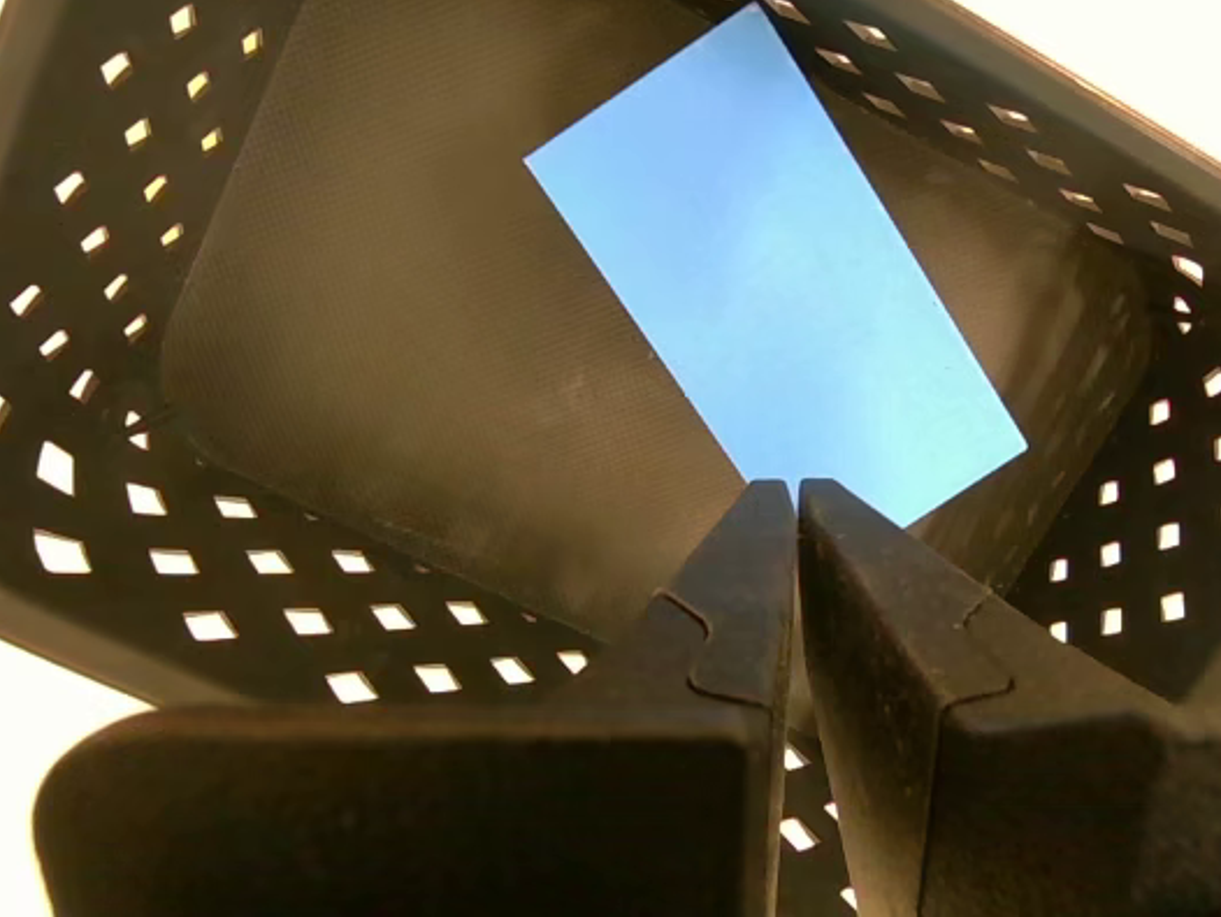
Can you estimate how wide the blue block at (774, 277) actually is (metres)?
About 0.046 m
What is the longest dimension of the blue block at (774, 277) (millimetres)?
About 92 mm
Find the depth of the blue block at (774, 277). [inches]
About 6.2 in
